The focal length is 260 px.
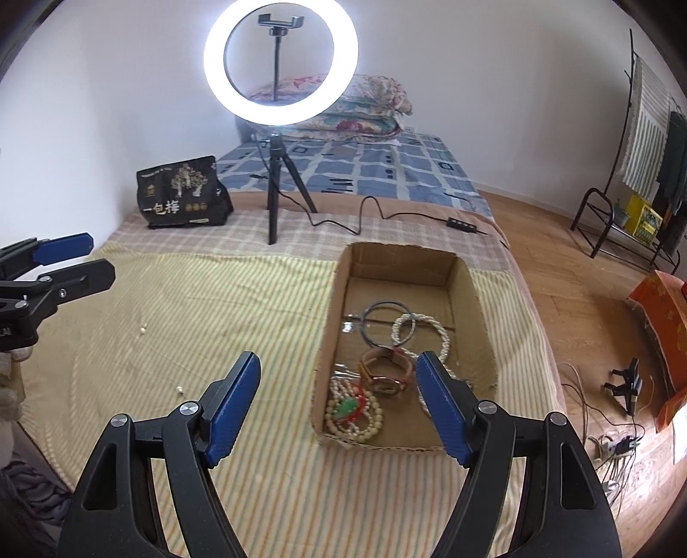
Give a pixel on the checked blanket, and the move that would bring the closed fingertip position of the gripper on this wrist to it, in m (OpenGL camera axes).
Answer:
(241, 228), offset (-0.200, 0.155, -0.382)

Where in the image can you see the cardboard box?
[481,309]

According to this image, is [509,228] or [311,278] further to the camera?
[509,228]

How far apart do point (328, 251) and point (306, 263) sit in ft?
0.170

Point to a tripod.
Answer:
[281, 69]

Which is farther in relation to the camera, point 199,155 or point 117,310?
point 199,155

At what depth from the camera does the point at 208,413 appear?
0.068m

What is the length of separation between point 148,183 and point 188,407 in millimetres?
620

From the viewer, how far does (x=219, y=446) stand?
62mm

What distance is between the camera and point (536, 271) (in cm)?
95.4

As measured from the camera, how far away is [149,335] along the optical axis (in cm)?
31.5

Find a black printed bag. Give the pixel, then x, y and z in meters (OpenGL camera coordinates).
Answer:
[183, 193], at (-0.336, 0.199, -0.480)

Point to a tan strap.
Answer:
(384, 376)

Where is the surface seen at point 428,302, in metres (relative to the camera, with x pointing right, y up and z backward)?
(0.128, -0.025, -0.360)

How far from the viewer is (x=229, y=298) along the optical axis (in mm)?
370

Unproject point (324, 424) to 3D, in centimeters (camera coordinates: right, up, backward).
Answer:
(-1.4, -14.0, -24.2)

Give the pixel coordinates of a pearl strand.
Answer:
[423,333]

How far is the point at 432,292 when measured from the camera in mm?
374

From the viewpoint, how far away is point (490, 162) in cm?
137.8

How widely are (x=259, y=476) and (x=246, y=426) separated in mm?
58

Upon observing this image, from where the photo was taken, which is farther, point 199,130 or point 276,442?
point 199,130

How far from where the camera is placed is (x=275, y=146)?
418 mm

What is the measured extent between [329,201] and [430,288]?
322 mm
